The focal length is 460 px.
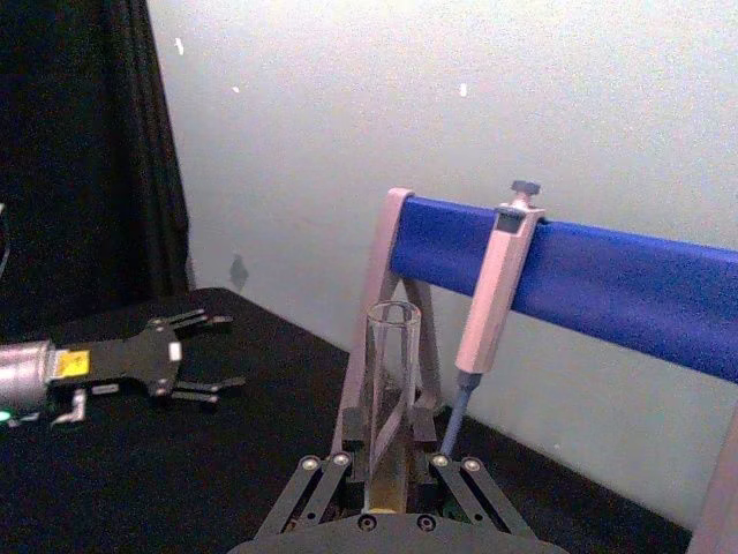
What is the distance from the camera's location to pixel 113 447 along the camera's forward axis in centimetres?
47.3

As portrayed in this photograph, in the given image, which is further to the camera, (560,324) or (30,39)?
(30,39)

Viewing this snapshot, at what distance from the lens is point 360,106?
556 mm

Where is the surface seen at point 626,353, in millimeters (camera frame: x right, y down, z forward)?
(231, 68, 401)

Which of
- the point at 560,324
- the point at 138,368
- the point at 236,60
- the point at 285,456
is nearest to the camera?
the point at 560,324

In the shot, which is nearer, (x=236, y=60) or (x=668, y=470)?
(x=668, y=470)

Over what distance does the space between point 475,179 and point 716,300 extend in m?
0.263

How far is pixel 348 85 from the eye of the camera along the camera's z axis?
56.2 cm

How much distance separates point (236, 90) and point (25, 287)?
555 mm

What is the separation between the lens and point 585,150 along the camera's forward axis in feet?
1.265

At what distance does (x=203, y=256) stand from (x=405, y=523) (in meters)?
0.948

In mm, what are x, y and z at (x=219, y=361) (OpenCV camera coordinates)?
(-210, 121, 647)

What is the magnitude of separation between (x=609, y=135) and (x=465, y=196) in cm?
15.0

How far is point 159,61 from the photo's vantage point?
903 mm

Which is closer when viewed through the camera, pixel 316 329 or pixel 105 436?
pixel 105 436

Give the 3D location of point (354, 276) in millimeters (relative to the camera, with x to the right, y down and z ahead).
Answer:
(-17, -1, 642)

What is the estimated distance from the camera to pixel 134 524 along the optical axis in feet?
1.263

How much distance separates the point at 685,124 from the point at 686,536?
34.0 centimetres

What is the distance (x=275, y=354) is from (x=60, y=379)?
1.098ft

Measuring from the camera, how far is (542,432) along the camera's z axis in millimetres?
479

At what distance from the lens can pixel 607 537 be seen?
382 mm

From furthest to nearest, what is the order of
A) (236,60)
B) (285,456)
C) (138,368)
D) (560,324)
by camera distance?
(236,60) → (285,456) → (138,368) → (560,324)

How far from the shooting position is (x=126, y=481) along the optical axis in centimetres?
42.9
